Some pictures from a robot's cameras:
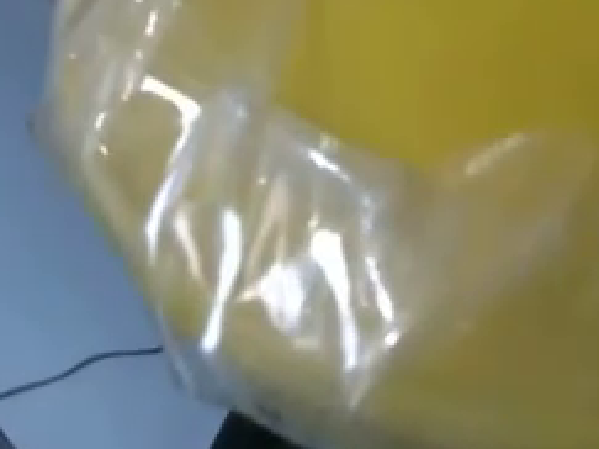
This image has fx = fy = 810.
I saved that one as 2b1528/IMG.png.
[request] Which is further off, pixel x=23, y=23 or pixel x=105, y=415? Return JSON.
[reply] {"value": "pixel x=23, y=23"}
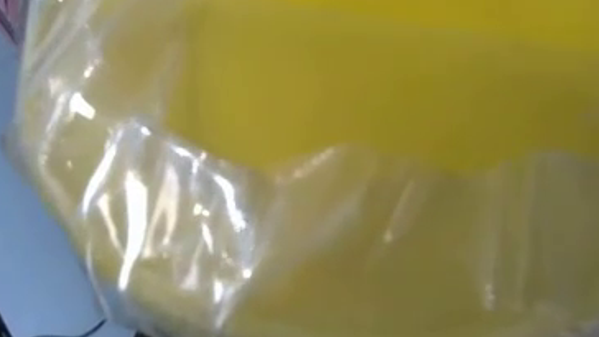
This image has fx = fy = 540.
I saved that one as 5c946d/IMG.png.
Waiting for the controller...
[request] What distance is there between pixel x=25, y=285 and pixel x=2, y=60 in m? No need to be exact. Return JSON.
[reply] {"value_m": 1.0}
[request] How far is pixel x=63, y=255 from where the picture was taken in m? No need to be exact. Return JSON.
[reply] {"value_m": 1.4}
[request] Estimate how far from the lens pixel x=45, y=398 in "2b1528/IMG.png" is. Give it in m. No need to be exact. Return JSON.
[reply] {"value_m": 1.4}
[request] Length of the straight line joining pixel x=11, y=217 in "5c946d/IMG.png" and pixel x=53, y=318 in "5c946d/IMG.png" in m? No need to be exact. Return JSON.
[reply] {"value_m": 0.4}
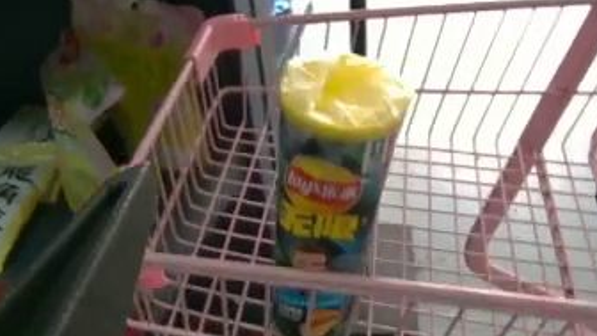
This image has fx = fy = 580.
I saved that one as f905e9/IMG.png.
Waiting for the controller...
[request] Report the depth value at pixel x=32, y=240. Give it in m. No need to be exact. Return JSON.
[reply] {"value_m": 0.6}
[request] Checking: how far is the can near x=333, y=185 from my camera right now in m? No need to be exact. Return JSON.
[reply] {"value_m": 0.3}
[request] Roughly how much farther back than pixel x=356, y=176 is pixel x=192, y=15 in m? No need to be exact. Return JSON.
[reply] {"value_m": 0.3}
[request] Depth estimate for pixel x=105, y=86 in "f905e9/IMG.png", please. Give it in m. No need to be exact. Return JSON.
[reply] {"value_m": 0.5}
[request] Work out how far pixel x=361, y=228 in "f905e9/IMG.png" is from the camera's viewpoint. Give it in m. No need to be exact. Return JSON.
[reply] {"value_m": 0.3}
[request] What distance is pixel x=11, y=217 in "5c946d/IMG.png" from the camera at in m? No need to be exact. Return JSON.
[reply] {"value_m": 1.5}
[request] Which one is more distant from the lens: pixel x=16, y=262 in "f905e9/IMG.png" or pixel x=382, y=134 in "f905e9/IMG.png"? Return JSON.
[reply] {"value": "pixel x=16, y=262 in \"f905e9/IMG.png\""}
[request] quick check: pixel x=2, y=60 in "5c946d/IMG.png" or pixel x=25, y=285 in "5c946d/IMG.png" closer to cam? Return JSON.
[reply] {"value": "pixel x=25, y=285 in \"5c946d/IMG.png\""}
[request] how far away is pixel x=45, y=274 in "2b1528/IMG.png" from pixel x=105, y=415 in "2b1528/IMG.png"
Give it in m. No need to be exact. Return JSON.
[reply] {"value_m": 0.3}
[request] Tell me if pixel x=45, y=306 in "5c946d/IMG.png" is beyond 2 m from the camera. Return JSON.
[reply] {"value": false}
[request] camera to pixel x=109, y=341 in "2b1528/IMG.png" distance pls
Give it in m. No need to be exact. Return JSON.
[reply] {"value_m": 1.4}
